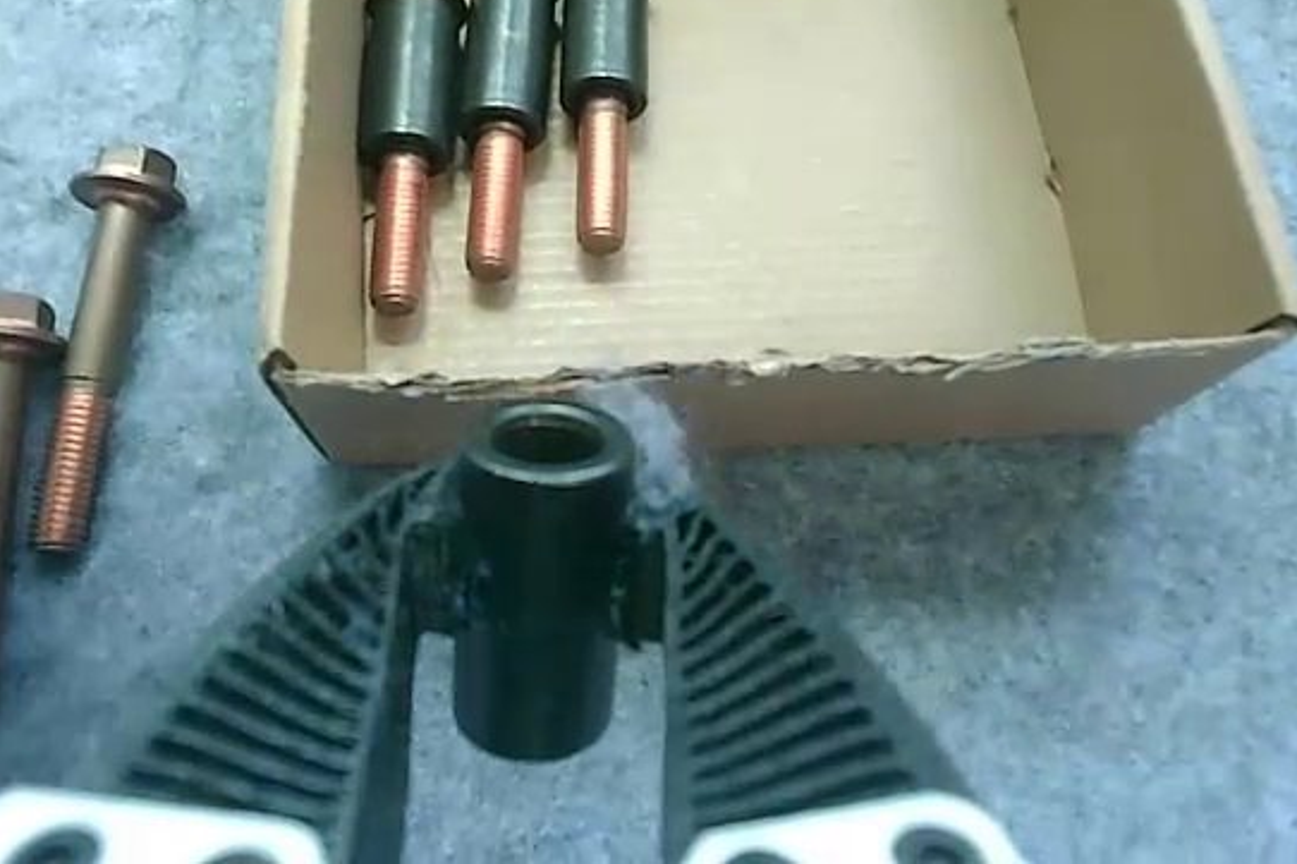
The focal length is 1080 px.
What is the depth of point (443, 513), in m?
0.112
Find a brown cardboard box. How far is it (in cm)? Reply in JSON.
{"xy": [951, 192], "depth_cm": 22.3}
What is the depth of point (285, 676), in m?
0.089
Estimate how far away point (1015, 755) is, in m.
0.179
